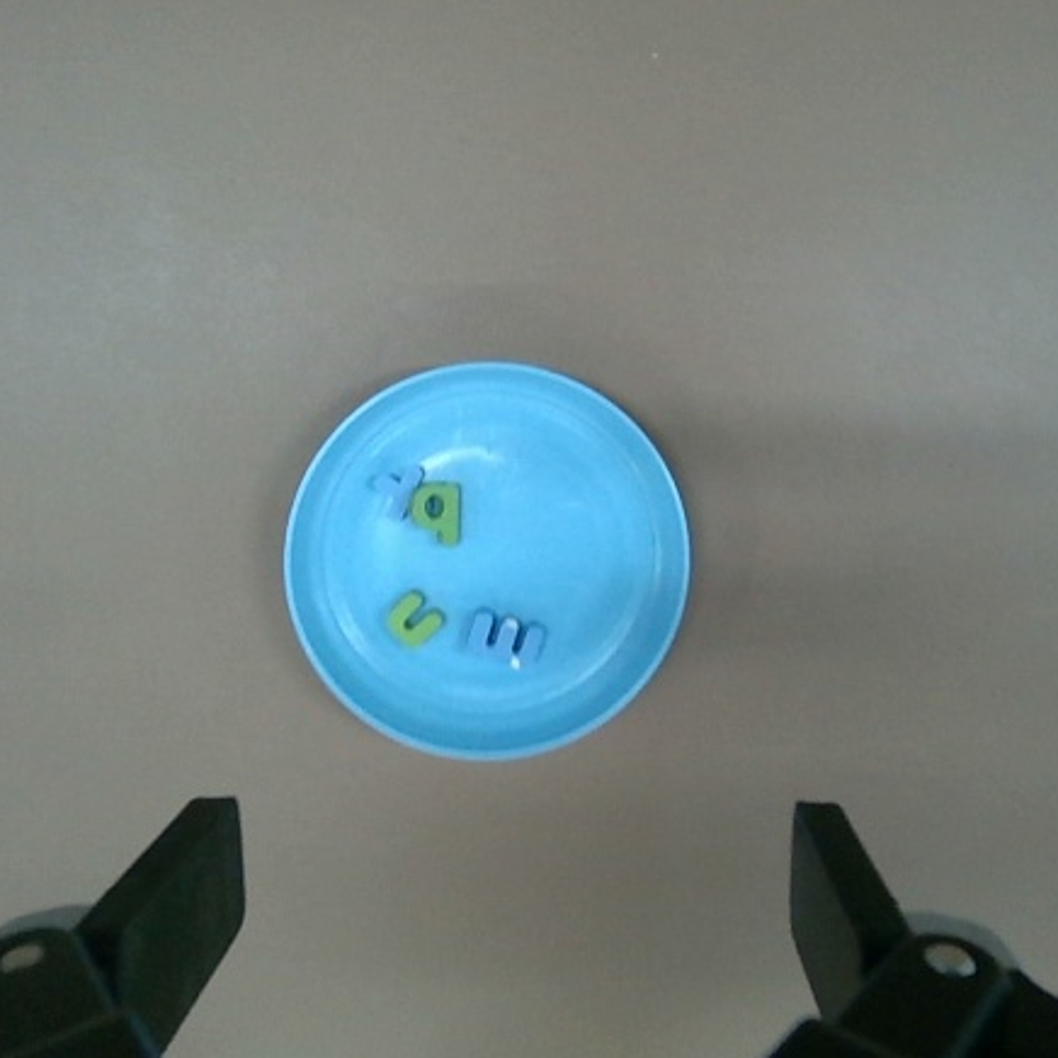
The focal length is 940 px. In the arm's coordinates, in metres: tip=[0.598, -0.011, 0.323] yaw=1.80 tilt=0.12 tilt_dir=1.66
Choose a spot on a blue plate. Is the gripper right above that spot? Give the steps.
Blue plate: at (488, 552)
Where the gripper would land: (483, 556)
Error right in the picture ~ 0.003 m
Error up in the picture ~ 0.002 m
Picture right, in the arm's axes = (cos(yaw), sin(yaw)) = (cos(1.80), sin(1.80)) = (-0.227, 0.974)
Picture up, in the arm's axes = (-sin(yaw), cos(yaw)) = (-0.974, -0.227)
Move = error right * picture right + error up * picture up = 0.003 * (-0.227, 0.974) + 0.002 * (-0.974, -0.227) = (-0.003, 0.002) m
Goal = tip + move = (0.598, -0.011) + (-0.003, 0.002) = (0.595, -0.009) m
Distance to move = sqrt((-0.003)**2 + 0.002**2) = 0.004 m
Lined up (within 0.02 m)? 0.004 < 0.02, so yes
